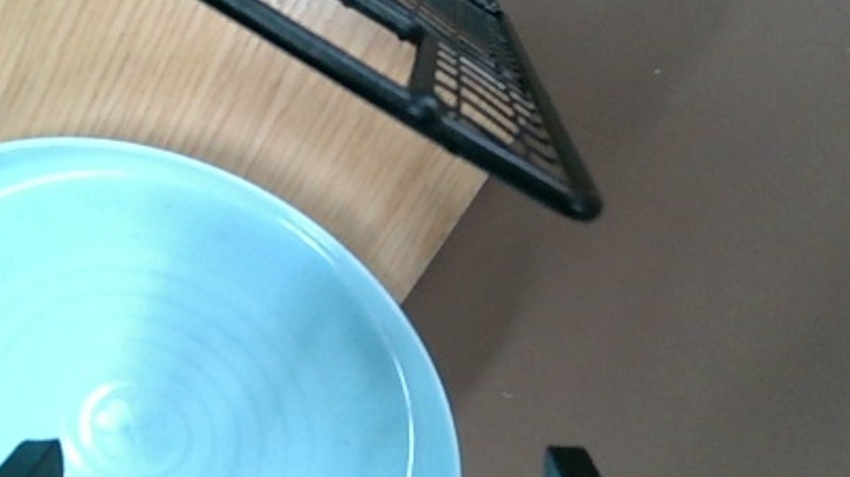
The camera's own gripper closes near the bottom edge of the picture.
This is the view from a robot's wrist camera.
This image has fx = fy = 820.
[INFO] the plate at pixel x=108, y=376 sideways distance from gripper: left 5.9 centimetres
[INFO] gripper approach distance the plate at pixel x=108, y=376: 6.0 centimetres
